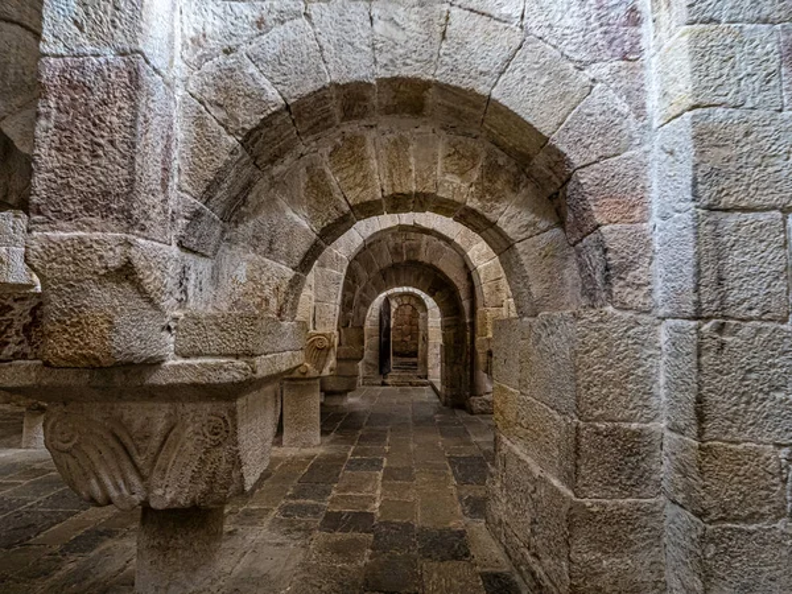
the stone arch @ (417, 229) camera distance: 4.68 m
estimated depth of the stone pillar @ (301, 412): 3.98 m
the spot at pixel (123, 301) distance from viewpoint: 1.70 m
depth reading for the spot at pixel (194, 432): 1.89 m
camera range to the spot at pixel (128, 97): 1.72 m
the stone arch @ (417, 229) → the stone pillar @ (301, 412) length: 1.98 m
